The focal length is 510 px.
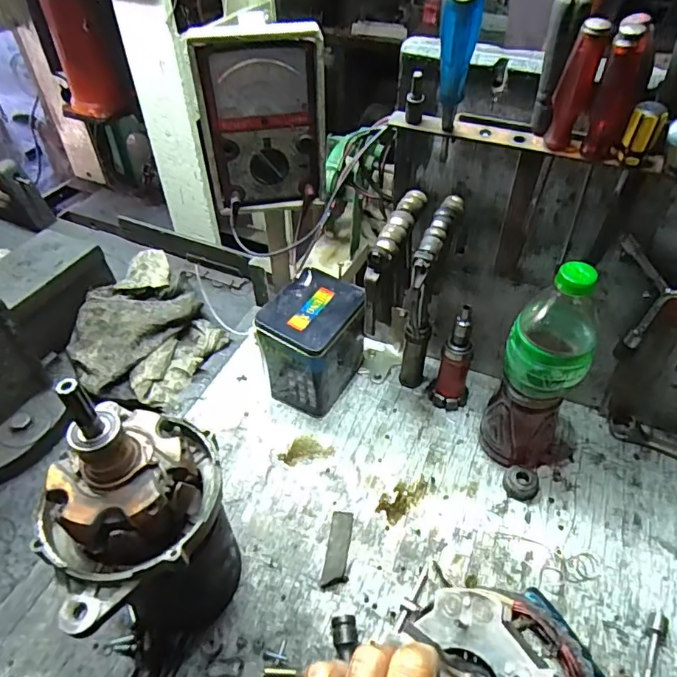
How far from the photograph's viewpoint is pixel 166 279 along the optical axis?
31.99 inches

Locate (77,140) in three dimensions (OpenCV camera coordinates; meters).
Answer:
(-0.757, -0.573, 1.485)

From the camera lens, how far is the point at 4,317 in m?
0.60

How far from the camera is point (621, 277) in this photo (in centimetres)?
52.7

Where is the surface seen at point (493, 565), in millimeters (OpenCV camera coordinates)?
(161, 236, 533)

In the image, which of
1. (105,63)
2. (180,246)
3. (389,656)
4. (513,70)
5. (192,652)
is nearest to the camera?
(389,656)

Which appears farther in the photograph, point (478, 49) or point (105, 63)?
point (105, 63)

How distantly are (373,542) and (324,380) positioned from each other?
0.19 meters

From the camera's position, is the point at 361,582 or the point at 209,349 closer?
the point at 361,582

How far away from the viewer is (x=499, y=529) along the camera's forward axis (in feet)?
1.83

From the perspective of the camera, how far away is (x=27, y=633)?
498mm

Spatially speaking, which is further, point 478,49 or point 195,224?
point 195,224

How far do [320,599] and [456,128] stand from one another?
47.0 centimetres

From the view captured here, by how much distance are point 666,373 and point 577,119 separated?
0.33 m

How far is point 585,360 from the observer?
47.4 cm

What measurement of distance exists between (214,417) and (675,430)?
580 mm

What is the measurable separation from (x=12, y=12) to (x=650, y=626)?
1722mm

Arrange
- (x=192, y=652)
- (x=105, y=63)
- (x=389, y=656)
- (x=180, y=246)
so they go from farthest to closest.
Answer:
(x=105, y=63) > (x=180, y=246) > (x=192, y=652) > (x=389, y=656)

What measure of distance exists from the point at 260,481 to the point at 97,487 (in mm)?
261

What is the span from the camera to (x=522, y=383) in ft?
1.70

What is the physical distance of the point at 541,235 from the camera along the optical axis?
1.733ft

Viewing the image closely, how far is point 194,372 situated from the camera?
72.5 cm

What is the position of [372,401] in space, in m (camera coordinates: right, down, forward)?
(0.046, 0.084, 0.682)
